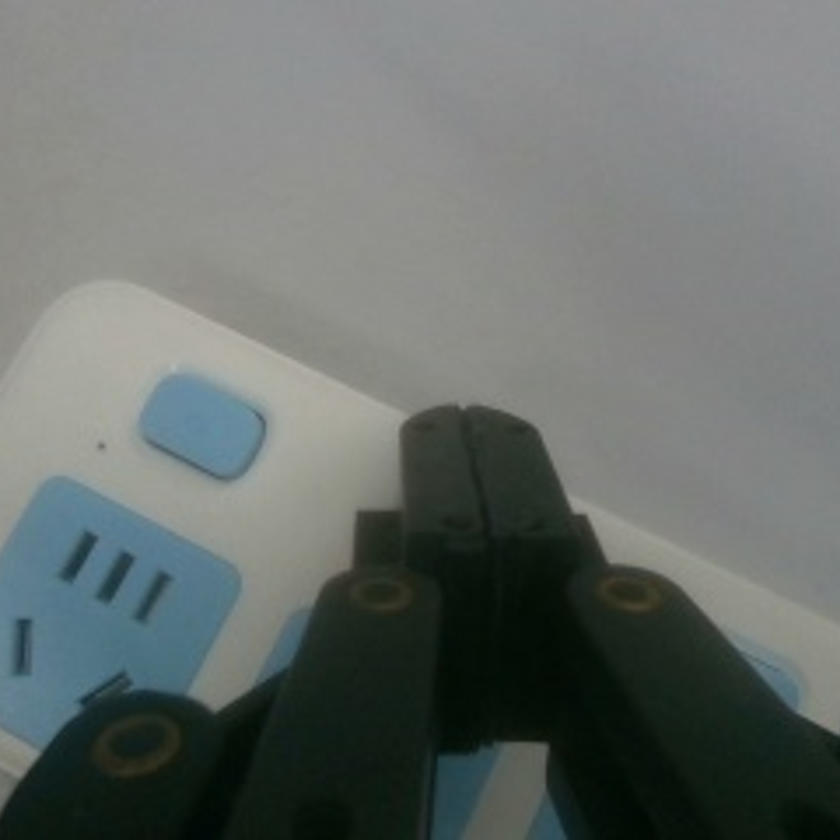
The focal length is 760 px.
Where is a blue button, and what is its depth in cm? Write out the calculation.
Location: (197, 421)
Edge pixels: (152, 400), (256, 451)
Size in the image = sqrt((256 - 152)^2 + (451 - 400)^2) = 116 px
True size: about 1.8 cm
Distance from the camera = focal length * true size / size in the image = 760 * 1.8 / 116 = 11.8 cm
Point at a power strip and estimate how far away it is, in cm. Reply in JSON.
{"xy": [124, 547], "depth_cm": 11.0}
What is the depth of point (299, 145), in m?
0.16
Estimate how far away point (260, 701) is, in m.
0.06
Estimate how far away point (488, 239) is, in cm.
15.3
